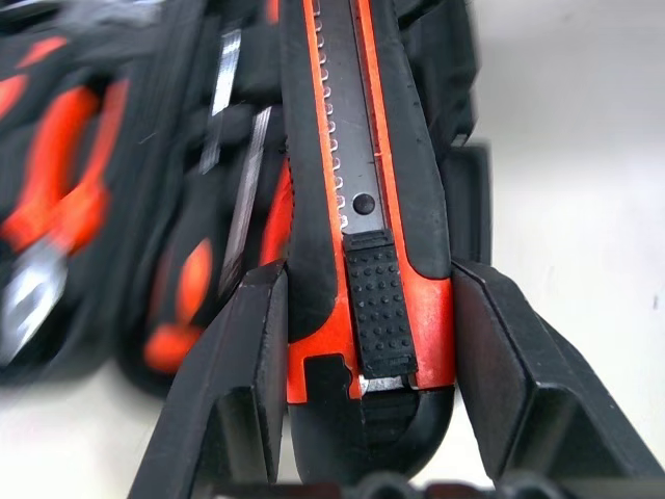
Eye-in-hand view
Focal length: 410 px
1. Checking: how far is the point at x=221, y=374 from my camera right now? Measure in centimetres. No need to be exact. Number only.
6
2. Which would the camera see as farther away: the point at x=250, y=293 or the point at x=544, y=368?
point at x=250, y=293
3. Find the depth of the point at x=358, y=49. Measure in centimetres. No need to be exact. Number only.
12
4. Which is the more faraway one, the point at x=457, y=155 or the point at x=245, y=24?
point at x=245, y=24
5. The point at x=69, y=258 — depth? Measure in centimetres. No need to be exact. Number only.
18
